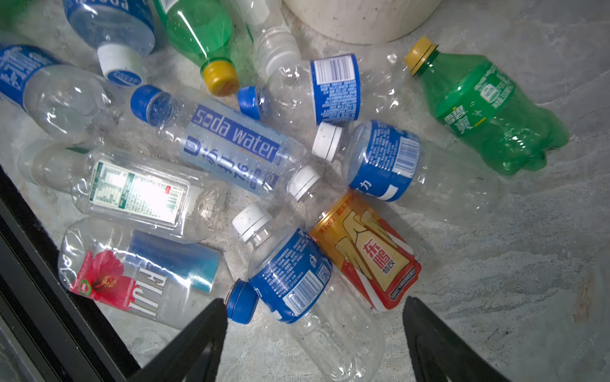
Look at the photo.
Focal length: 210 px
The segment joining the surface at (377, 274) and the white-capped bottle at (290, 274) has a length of 0.07 m.
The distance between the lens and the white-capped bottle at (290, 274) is 0.17 m.
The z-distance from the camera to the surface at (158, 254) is 0.17 m.
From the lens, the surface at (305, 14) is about 0.23 m away.
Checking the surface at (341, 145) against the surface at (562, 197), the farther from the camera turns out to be the surface at (562, 197).
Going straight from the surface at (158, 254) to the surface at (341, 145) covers 0.18 m.
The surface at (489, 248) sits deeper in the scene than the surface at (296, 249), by 0.07 m.
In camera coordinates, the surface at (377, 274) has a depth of 0.17 m.
